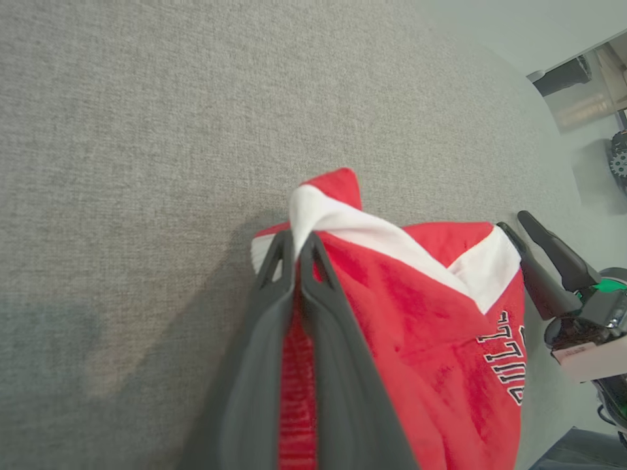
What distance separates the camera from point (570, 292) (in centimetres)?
25.2

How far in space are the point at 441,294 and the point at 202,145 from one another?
0.123 meters

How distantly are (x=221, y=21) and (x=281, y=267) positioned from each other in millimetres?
133

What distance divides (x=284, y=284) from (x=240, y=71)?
117mm

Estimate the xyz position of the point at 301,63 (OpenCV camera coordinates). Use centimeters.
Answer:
(-0.7, -9.5, 17.3)

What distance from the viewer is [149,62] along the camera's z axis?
0.121 m

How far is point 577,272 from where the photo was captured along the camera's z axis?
0.851ft

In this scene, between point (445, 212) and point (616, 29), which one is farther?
point (616, 29)

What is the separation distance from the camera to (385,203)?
0.190 m

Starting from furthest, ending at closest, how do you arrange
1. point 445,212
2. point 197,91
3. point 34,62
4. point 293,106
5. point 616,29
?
point 616,29 > point 445,212 > point 293,106 > point 197,91 > point 34,62

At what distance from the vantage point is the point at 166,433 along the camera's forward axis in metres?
0.106

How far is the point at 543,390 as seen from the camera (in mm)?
294

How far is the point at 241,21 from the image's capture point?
0.508 ft

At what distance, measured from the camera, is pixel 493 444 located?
0.556 feet

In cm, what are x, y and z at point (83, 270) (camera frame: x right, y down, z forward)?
(-7.4, 1.2, 9.7)

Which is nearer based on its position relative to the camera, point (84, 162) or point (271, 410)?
point (271, 410)

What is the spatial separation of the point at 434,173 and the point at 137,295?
200 mm

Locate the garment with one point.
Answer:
(432, 313)
